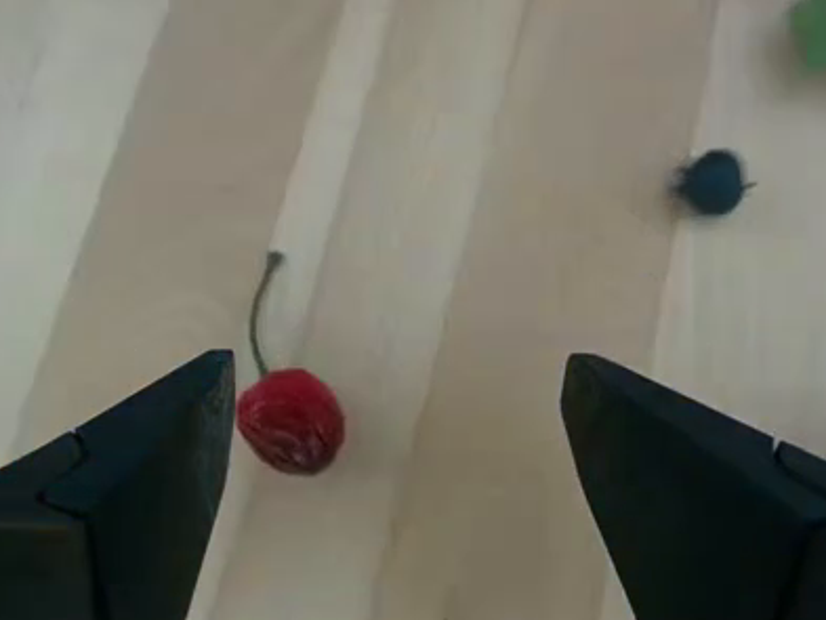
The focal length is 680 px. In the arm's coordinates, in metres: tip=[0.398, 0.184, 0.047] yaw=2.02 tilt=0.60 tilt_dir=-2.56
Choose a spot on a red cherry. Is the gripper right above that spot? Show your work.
Red cherry: at (291, 419)
Where the gripper would land: (406, 398)
Offset right in the picture: about -0.024 m
Offset up in the picture: about -0.006 m
Picture right, in the arm's axes = (cos(yaw), sin(yaw)) = (cos(2.02), sin(2.02)) = (-0.434, 0.901)
Picture up, in the arm's axes = (-sin(yaw), cos(yaw)) = (-0.901, -0.434)
Move = offset right * picture right + offset up * picture up = -0.024 * (-0.434, 0.901) + (-0.006) * (-0.901, -0.434) = (0.016, -0.019) m
Target = tip + move = (0.398, 0.184) + (0.016, -0.019) = (0.414, 0.165) m
Distance to move = sqrt(0.016^2 + (-0.019)^2) = 0.025 m
Lined up (within 0.02 m)? 0.025 >= 0.02, so no
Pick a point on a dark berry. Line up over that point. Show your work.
Dark berry: at (713, 179)
Where the gripper would land: (406, 398)
Offset right in the picture: about 0.072 m
Offset up in the picture: about 0.048 m
Picture right, in the arm's axes = (cos(yaw), sin(yaw)) = (cos(2.02), sin(2.02)) = (-0.434, 0.901)
Picture up, in the arm's axes = (-sin(yaw), cos(yaw)) = (-0.901, -0.434)
Move = offset right * picture right + offset up * picture up = 0.072 * (-0.434, 0.901) + 0.048 * (-0.901, -0.434) = (-0.074, 0.044) m
Target = tip + move = (0.398, 0.184) + (-0.074, 0.044) = (0.324, 0.228) m
Distance to move = sqrt((-0.074)^2 + 0.044^2) = 0.086 m
Already lined up (within 0.02 m)? 0.086 >= 0.02, so no
